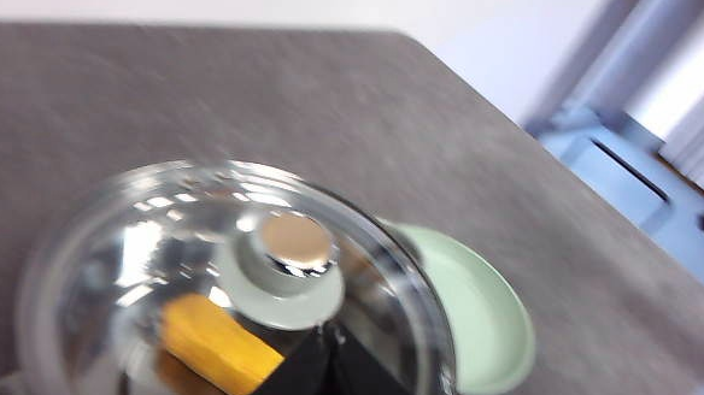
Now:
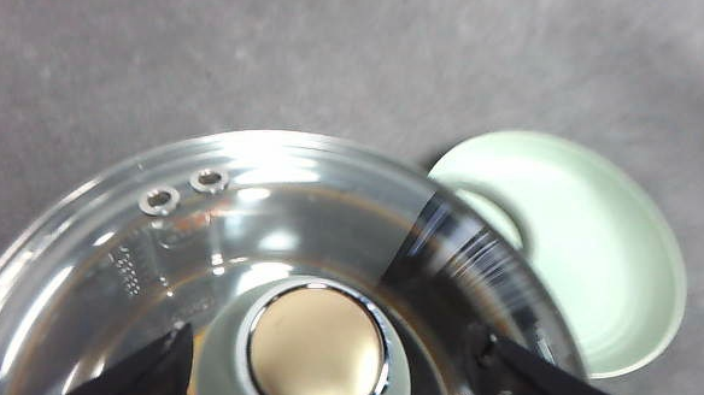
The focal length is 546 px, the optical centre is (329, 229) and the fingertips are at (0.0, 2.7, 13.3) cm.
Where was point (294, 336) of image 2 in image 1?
[285, 233]
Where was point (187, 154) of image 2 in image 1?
[209, 166]
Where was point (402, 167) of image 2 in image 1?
[346, 202]
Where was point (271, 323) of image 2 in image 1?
[273, 225]
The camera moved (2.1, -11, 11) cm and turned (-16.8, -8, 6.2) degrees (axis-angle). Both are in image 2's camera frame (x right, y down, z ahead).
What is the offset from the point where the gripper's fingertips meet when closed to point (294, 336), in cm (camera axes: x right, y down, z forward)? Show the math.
Match in image 1: (285, 233)
Lens distortion: small
Without the rotation = (285, 233) rotated by (16.8, 8, -6.2) degrees = (353, 69)
Shift in y = 69 - 336 = -267 px
Pixels from centre = 69 - 229 = -160 px
Depth = (focal length × move down - pixels from centre × move ahead) / shift = (546 × (-11) - (-160) × 11) / (-267) = (-6006 - (-1760)) / (-267) = -4246 / (-267) = 15.9 cm
Right of the camera = (x - centre x) × depth / focal length = (294 - 329) × 15.9 / 546 = -1.0 cm
Down from the camera = (y - centre y) × depth / focal length = (336 - 229) × 15.9 / 546 = 3.1 cm
Offset = (right, down, depth) - fingertips = (-1.0, 3.1, 15.9) - (0.0, 2.7, 13.3) = (-1.0, 0.4, 2.6) cm
Between the fingers? no
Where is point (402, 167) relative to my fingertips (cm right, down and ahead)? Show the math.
Match in image 1: (346, 202)
Lens distortion: small
Without the rotation = (346, 202) rotated by (16.8, 8, -6.2) degrees = (415, 26)
Shift in y = 26 - 167 = -141 px
Pixels from centre = 26 - 229 = -203 px
Depth = (focal length × move down - pixels from centre × move ahead) / shift = (546 × (-11) - (-203) × 11) / (-141) = (-6006 - (-2233)) / (-141) = -3773 / (-141) = 26.8 cm
Right of the camera = (x - centre x) × depth / focal length = (402 - 329) × 26.8 / 546 = 3.6 cm
Down from the camera = (y - centre y) × depth / focal length = (167 - 229) × 26.8 / 546 = -3.0 cm
Offset = (right, down, depth) - fingertips = (3.6, -3.0, 26.8) - (0.0, 2.7, 13.3) = (3.6, -5.7, 13.5) cm
Between the fingers? no
